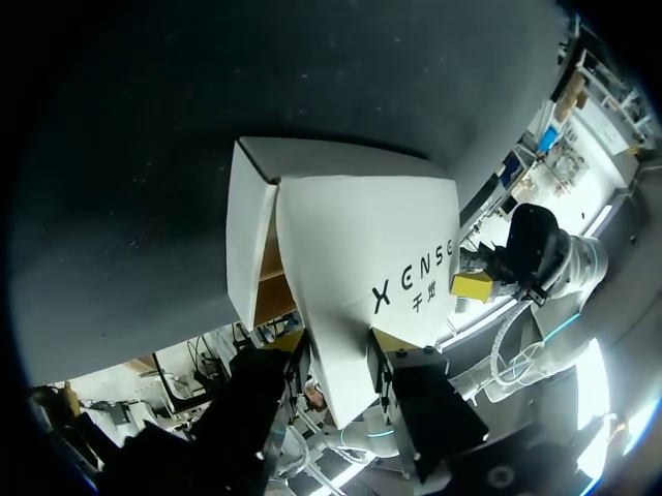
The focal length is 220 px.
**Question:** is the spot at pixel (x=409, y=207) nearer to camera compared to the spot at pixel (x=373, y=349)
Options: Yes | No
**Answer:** No

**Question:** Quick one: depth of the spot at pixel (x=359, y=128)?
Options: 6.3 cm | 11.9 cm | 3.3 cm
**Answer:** 11.9 cm

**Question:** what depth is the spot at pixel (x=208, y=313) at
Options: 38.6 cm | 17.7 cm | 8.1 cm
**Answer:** 17.7 cm

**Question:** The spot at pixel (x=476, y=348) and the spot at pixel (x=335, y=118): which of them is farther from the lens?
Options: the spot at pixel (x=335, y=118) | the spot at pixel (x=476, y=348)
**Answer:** the spot at pixel (x=476, y=348)

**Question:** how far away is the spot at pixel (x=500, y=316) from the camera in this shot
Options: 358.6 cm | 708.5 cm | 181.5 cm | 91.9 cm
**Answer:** 358.6 cm

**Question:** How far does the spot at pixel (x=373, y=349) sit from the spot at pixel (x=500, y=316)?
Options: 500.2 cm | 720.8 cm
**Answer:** 500.2 cm

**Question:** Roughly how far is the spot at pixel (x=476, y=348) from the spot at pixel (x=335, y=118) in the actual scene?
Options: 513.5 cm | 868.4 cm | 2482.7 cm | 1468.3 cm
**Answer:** 513.5 cm

